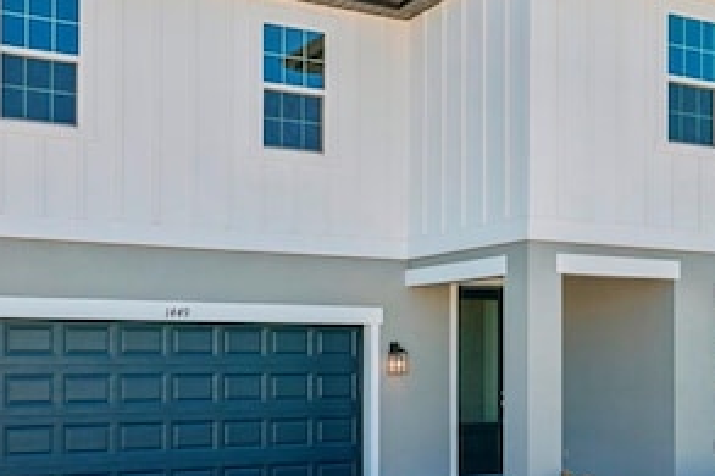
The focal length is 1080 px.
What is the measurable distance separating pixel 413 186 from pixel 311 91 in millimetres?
1525

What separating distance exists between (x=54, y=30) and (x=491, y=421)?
651cm

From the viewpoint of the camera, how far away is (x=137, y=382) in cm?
1066

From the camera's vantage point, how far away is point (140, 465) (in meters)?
10.6

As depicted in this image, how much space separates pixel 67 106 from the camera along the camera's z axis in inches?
411

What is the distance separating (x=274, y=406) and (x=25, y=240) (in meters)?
3.07

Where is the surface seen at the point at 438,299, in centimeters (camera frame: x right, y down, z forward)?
(91, 69, 1213)

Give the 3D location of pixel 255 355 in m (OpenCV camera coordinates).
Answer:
(-1.07, 1.23, 11.23)

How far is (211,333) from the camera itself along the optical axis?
11035 mm

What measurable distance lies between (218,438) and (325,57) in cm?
422

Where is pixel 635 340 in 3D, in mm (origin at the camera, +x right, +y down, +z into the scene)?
(2939, 1086, 11328)

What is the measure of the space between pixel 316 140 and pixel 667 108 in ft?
12.0

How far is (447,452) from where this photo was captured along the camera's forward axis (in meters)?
12.1

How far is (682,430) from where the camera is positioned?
10.7m

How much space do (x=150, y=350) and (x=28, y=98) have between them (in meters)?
2.69

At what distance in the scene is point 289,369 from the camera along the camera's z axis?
11389 millimetres

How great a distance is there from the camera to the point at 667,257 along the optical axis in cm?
1085

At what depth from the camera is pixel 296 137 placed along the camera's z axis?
11.6 m
